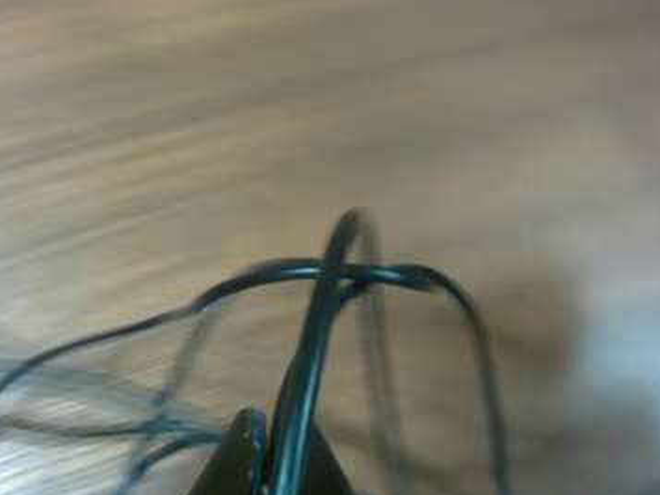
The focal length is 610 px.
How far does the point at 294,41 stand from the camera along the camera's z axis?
32.4 centimetres

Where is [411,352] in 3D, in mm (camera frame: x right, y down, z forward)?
(36, 46, 271)

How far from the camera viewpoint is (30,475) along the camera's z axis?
0.230m

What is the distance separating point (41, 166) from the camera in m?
0.277

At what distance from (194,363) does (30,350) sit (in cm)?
6.9

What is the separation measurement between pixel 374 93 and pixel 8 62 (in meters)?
0.191

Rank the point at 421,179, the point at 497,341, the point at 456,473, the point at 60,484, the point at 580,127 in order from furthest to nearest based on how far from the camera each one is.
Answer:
1. the point at 580,127
2. the point at 421,179
3. the point at 497,341
4. the point at 456,473
5. the point at 60,484

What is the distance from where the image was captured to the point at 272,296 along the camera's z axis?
0.271 meters

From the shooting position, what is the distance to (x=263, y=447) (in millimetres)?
88

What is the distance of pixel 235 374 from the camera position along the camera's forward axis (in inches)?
10.09

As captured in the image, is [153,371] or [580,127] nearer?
[153,371]

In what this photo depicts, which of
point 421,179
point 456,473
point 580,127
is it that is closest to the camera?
point 456,473

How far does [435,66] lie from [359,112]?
5.4 cm

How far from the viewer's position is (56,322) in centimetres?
25.2

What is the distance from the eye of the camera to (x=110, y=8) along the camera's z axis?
0.315 m

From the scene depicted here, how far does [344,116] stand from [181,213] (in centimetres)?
9.8

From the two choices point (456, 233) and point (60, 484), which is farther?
point (456, 233)

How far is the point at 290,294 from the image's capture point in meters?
0.273

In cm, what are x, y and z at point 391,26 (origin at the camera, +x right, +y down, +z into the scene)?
(3.4, -12.3, 33.7)

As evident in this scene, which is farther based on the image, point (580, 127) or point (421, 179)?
point (580, 127)

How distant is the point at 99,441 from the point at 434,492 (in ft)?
0.451

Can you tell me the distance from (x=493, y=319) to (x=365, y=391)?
69 millimetres

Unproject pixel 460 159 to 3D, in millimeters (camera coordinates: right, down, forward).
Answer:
(65, -45, 311)
